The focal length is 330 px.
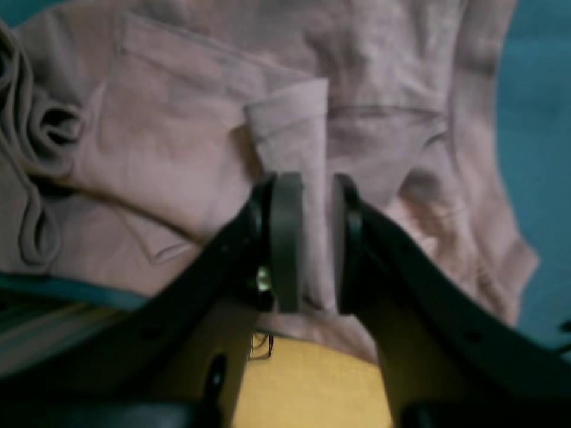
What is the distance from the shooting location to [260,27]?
0.17 metres

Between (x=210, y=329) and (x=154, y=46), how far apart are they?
0.530ft

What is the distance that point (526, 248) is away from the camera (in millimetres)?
143

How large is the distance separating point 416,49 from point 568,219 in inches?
4.36

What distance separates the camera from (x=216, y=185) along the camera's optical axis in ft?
0.58

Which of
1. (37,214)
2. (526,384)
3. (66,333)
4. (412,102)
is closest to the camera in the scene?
(526,384)

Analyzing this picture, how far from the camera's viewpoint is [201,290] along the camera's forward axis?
70mm

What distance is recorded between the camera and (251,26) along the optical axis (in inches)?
6.68

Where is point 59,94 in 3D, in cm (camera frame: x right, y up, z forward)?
(-13.2, 7.0, 20.2)

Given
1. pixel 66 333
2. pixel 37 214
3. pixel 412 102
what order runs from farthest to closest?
pixel 66 333
pixel 37 214
pixel 412 102

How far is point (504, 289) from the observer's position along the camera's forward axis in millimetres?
145

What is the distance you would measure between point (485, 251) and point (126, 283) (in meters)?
0.20

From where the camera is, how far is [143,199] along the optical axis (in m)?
0.18

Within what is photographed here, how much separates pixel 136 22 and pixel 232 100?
6.4cm

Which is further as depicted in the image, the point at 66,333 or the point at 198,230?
the point at 66,333

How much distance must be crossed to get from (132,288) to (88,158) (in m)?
0.08

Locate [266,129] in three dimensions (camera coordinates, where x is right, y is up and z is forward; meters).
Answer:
(-0.008, 0.037, 0.144)

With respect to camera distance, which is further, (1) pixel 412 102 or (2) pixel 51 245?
(2) pixel 51 245

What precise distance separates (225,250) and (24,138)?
0.18m

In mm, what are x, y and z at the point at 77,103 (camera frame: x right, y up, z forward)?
(-120, 64, 200)

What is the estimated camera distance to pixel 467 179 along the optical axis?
0.15 metres

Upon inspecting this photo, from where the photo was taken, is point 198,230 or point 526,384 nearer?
point 526,384

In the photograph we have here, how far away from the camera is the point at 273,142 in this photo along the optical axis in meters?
0.14
